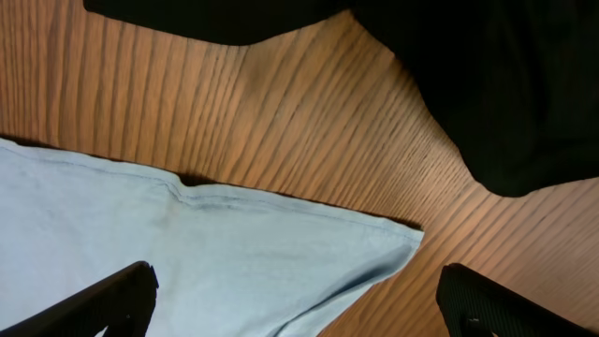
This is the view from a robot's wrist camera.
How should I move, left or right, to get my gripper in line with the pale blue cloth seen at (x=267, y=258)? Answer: left
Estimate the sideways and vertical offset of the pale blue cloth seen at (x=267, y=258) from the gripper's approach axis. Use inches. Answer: left: 1.0; down: 4.0
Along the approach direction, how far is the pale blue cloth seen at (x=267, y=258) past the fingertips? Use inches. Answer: 4.9
